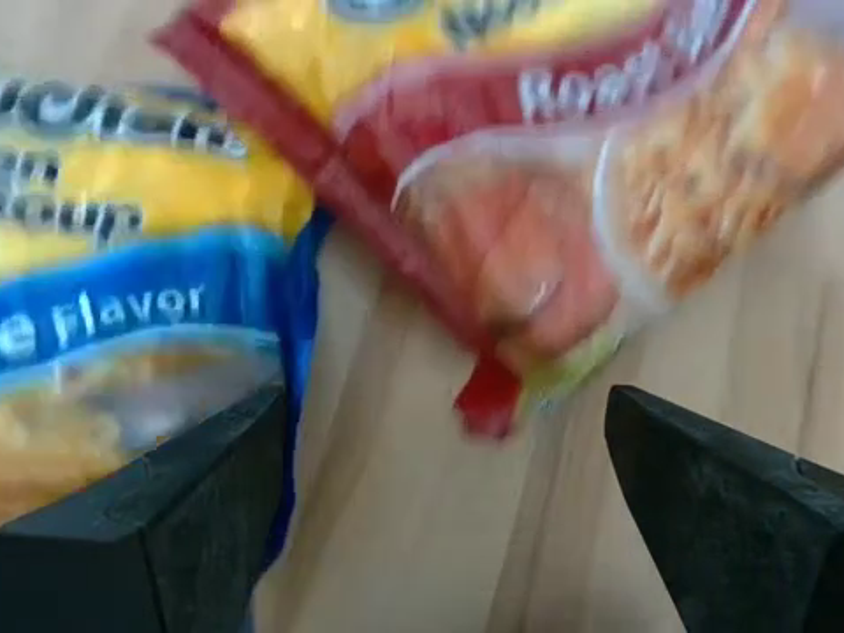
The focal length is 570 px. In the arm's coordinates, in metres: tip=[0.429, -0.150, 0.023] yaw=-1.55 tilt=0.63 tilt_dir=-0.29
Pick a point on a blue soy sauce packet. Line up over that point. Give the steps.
Blue soy sauce packet: at (27, 280)
Where the gripper would land: (422, 428)
Error right in the image: about -0.077 m
Error up in the image: about 0.022 m
Image right, in the arm's axes = (cos(yaw), sin(yaw)) = (cos(-1.55), sin(-1.55)) = (0.021, -1.000)
Image up, in the arm's axes = (-sin(yaw), cos(yaw)) = (1.000, 0.021)
Move = error right * image right + error up * image up = -0.077 * (0.021, -1.000) + 0.022 * (1.000, 0.021) = (0.020, 0.077) m
Goal = tip + move = (0.429, -0.150) + (0.020, 0.077) = (0.449, -0.073) m
Distance to move = sqrt(0.020^2 + 0.077^2) = 0.080 m
Lined up before the move (within 0.02 m)? 0.080 >= 0.02, so no
